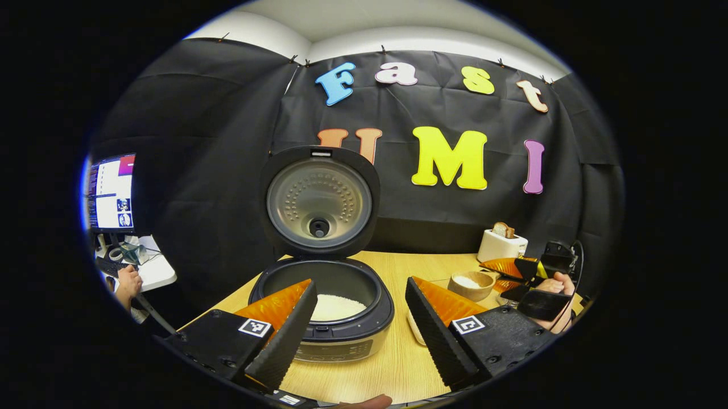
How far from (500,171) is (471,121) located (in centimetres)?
28.0

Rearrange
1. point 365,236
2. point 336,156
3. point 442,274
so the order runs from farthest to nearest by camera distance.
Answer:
point 442,274 → point 365,236 → point 336,156

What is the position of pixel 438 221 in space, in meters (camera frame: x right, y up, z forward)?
(0.321, -0.074, 0.718)

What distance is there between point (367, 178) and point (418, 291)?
215mm

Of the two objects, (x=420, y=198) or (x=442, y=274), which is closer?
(x=442, y=274)

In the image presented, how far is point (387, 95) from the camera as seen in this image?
708 mm

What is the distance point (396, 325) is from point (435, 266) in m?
0.376

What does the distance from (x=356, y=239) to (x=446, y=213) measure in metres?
0.525

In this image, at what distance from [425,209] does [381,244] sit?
0.842 ft

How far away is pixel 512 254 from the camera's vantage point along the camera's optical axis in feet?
1.432

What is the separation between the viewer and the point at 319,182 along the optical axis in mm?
285

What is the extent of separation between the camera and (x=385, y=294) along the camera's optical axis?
23.2 centimetres

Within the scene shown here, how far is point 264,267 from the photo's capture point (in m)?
0.834

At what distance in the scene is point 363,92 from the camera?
0.735 meters

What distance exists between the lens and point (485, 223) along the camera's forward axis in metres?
0.657

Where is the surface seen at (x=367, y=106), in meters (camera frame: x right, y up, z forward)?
(0.021, 0.540, 0.742)

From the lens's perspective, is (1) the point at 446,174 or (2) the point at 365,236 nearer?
(2) the point at 365,236

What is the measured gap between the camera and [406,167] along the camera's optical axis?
727 mm

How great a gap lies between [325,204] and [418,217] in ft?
1.723

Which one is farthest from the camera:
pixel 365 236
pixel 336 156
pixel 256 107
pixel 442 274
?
pixel 256 107

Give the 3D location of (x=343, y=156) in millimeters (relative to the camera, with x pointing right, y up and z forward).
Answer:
(-29, 84, 261)

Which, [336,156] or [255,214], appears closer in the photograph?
[336,156]

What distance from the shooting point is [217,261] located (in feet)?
1.995
